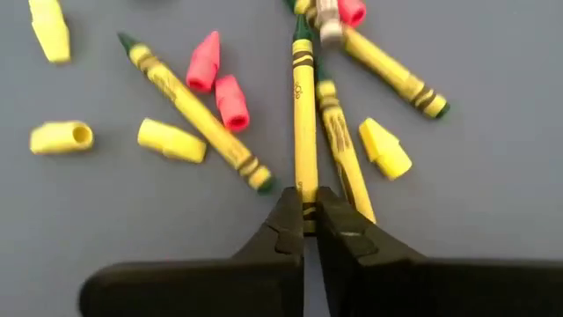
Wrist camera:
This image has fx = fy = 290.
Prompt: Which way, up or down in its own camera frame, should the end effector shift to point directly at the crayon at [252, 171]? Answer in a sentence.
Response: Go up to aim at the crayon at [252, 171].

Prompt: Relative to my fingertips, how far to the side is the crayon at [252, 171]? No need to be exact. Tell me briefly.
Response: Close to 2 centimeters left.

